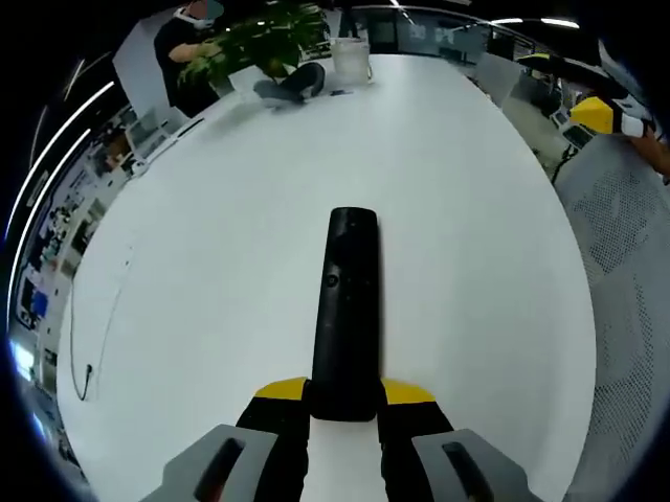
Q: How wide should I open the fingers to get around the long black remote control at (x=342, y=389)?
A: ~3.5 centimetres
